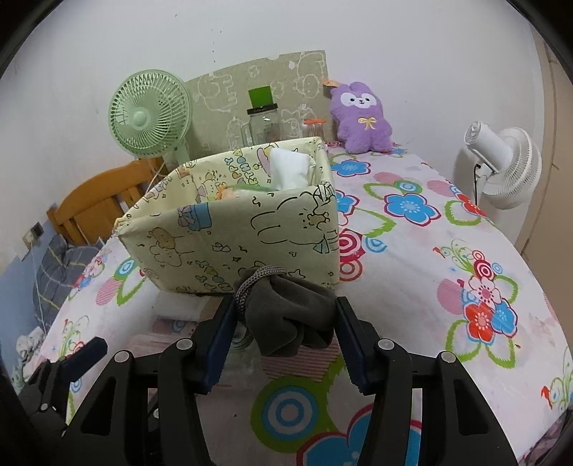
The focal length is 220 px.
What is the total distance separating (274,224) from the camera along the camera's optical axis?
0.470 feet

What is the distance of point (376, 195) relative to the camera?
298mm

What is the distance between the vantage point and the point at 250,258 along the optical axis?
0.551ft

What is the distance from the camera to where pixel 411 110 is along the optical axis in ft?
1.615

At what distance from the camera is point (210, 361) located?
0.070 meters

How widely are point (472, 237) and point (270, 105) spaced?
452mm

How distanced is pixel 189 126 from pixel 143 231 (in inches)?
22.30

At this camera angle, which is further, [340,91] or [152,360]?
[340,91]

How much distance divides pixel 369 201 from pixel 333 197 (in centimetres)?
18.2

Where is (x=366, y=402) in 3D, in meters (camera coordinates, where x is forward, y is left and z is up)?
(0.109, -0.053, -0.101)

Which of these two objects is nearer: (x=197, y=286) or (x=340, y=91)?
(x=197, y=286)

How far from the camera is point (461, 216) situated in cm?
22.6

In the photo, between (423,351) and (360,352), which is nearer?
(360,352)

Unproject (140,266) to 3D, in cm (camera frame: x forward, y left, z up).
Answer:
(18.8, 14.6, -2.1)

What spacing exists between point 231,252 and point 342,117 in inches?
18.11

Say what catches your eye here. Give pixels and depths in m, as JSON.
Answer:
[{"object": "yellow cartoon box", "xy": [229, 233], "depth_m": 0.152}, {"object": "white folded cloth", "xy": [290, 169], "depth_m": 0.207}, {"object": "dark gray soft cloth", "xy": [287, 308], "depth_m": 0.094}, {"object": "flower bedsheet", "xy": [430, 233], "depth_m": 0.216}]

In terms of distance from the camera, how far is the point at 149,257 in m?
0.175

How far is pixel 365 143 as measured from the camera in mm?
440
